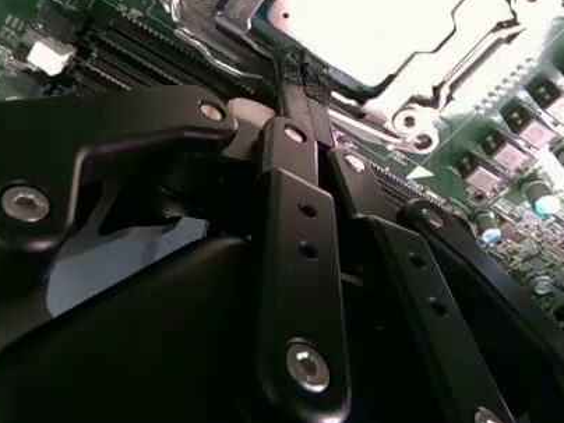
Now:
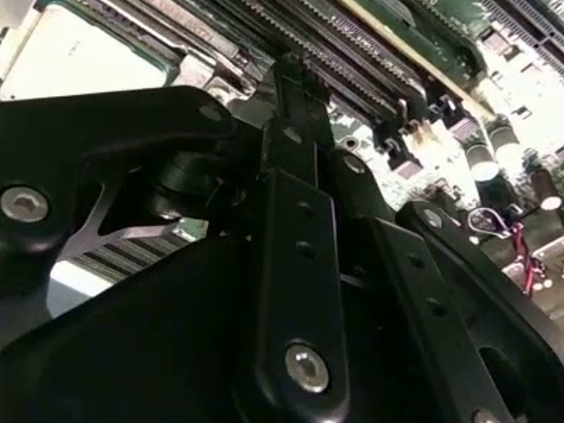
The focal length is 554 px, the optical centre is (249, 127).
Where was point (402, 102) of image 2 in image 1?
out of view
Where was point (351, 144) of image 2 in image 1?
out of view
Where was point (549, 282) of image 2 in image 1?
out of view
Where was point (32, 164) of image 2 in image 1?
on the gripper
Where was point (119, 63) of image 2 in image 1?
out of view
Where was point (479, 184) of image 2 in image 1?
out of view
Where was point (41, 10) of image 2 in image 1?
out of view
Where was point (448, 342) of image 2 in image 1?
on the gripper
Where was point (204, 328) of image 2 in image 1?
on the gripper
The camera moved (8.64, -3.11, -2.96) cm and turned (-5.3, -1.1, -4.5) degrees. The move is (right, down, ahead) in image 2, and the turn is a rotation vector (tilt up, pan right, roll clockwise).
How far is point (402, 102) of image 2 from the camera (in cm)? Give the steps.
Match in image 1: out of view, so can't triangulate
Estimated depth: about 15.9 cm
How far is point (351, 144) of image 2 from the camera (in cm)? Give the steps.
Match in image 1: out of view, so can't triangulate
Estimated depth: about 17.7 cm
